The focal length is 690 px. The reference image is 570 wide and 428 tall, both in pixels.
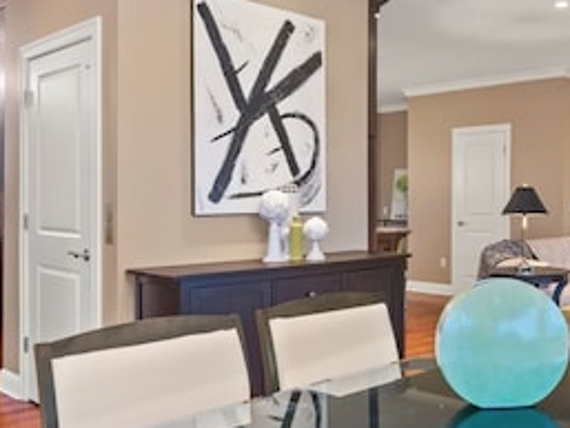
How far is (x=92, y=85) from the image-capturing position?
3.65 meters

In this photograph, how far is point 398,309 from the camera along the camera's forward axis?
413cm

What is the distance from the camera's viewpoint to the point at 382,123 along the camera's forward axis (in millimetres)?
9627

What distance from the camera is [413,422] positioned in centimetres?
155

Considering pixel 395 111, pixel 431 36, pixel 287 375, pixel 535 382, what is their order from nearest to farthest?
pixel 535 382
pixel 287 375
pixel 431 36
pixel 395 111

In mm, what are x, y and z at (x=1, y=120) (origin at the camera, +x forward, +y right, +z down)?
(4703, -1690, -588)

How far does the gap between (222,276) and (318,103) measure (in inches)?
52.8

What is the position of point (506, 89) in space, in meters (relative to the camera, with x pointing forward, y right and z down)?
(7.35, 2.48, -1.40)

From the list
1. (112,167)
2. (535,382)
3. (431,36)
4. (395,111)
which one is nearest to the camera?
(535,382)

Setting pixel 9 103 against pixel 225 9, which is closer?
pixel 225 9

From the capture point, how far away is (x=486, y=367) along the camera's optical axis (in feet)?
4.97

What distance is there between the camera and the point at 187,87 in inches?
143

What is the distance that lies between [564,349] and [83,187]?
280 cm

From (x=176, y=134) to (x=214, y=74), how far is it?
37 cm

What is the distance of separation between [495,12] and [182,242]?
9.57 feet

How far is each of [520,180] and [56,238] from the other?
4.98 metres

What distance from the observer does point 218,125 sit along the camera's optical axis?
12.2 ft

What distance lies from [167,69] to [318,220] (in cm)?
107

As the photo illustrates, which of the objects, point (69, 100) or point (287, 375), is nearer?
point (287, 375)

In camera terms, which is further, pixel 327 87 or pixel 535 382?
pixel 327 87

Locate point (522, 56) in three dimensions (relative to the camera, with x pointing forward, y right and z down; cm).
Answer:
(635, 231, -155)

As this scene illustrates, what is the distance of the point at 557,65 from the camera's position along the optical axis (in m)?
6.65

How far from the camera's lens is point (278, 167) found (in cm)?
394
